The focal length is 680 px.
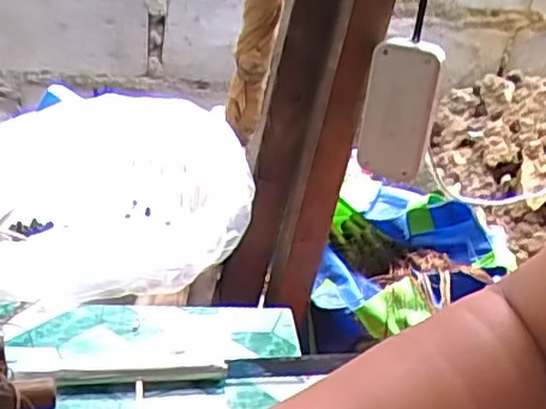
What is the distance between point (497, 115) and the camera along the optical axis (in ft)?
5.304

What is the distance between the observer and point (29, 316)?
44.7 centimetres

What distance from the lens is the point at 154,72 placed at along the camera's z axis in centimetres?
175.5

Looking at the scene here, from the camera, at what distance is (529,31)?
5.480 ft

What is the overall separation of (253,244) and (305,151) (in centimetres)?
11.2

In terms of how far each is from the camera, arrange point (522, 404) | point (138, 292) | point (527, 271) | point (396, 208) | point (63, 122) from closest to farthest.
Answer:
point (522, 404) < point (527, 271) < point (138, 292) < point (63, 122) < point (396, 208)

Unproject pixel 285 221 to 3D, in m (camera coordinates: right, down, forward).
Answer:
(0.012, 0.017, 0.690)

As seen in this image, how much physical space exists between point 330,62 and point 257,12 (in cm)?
22.9

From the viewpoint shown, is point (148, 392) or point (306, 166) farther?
point (306, 166)

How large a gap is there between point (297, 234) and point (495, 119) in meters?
1.058

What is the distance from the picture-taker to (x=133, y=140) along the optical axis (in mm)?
757

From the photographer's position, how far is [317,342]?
0.708 m

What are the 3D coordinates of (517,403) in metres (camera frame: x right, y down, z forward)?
(0.101, 0.083, 0.284)

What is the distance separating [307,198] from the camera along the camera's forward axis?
662 millimetres

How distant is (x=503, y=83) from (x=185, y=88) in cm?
78.6

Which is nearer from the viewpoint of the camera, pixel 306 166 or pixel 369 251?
pixel 306 166

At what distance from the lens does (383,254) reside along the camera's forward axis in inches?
31.76

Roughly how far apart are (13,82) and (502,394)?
1.571 meters

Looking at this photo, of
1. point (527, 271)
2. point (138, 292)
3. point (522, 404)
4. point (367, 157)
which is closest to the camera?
point (522, 404)

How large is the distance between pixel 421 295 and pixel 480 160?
93.4 centimetres

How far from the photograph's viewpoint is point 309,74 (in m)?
0.638

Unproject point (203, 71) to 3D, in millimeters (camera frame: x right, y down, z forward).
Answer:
(-178, -340, 1741)

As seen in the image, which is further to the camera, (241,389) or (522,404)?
(241,389)
